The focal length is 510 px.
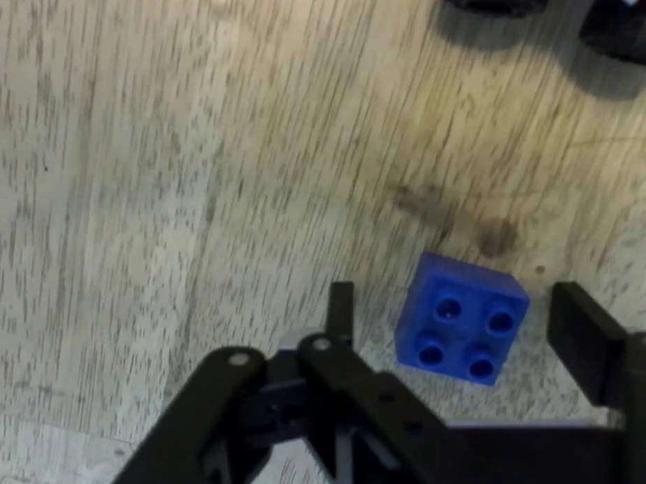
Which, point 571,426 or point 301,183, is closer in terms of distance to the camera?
point 571,426

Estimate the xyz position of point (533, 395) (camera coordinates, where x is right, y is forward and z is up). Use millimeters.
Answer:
(76, 178, -56)

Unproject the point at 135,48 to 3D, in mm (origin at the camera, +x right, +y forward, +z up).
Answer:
(-53, 149, 54)

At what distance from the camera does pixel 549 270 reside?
0.163m

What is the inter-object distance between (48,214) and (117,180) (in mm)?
25

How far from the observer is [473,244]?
0.161 metres

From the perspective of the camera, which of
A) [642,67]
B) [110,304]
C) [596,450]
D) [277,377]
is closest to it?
[596,450]

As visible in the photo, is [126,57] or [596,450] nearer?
[596,450]

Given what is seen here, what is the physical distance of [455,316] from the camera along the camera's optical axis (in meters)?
0.145

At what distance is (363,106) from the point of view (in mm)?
150

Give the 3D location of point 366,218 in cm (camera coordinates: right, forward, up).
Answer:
(1.4, 16.1, 0.7)

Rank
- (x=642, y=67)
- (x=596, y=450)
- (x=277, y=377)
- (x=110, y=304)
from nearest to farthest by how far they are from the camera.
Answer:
1. (x=596, y=450)
2. (x=277, y=377)
3. (x=642, y=67)
4. (x=110, y=304)

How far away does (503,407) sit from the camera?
0.181 metres

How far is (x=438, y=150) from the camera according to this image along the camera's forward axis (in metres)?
0.152

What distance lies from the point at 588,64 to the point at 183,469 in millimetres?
144

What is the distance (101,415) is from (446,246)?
0.137m

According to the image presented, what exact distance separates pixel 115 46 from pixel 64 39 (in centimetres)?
1.4

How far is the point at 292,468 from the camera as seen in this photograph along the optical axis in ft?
0.633

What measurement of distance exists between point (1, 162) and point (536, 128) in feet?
0.529

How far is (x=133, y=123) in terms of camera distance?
156 millimetres

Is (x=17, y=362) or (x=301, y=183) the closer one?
(x=301, y=183)

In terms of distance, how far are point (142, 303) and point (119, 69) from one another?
74mm

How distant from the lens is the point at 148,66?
0.492 feet
